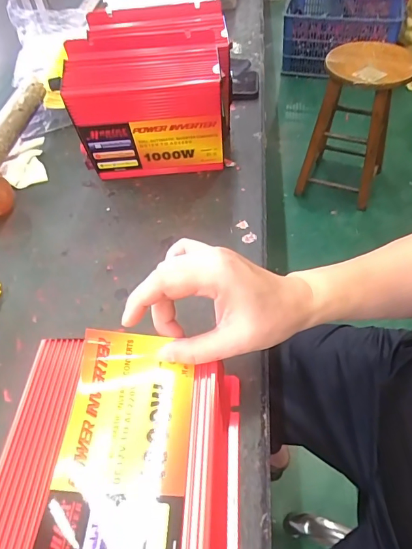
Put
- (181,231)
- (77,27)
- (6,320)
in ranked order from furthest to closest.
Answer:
(77,27) > (181,231) > (6,320)

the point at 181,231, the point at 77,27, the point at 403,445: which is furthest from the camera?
the point at 77,27

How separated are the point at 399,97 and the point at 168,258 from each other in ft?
5.78

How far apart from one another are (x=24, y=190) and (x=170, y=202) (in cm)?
19.7

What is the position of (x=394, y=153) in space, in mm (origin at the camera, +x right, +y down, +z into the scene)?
(737, -472, 1527)

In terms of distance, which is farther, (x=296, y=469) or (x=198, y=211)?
(x=296, y=469)

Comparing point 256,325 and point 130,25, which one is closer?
point 256,325

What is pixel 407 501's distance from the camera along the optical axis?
0.33 meters

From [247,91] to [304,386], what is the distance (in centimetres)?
46.7

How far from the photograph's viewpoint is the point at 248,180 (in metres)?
0.52

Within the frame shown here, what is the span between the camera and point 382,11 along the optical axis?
2038 mm

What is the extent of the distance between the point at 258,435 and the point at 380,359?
0.24 meters

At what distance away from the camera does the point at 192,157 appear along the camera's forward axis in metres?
0.51

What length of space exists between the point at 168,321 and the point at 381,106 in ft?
4.00

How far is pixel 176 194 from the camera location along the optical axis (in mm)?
514

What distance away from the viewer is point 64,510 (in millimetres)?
237

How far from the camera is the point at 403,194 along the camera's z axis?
4.706ft

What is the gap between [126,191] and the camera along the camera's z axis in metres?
0.53

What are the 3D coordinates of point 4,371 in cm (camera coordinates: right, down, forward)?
(-18.5, 9.0, 37.6)

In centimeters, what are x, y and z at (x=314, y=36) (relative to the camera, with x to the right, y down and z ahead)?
(52.0, -114.3, 189.1)

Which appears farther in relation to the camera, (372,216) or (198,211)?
(372,216)

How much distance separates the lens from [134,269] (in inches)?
17.59

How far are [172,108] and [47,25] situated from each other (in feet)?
1.41
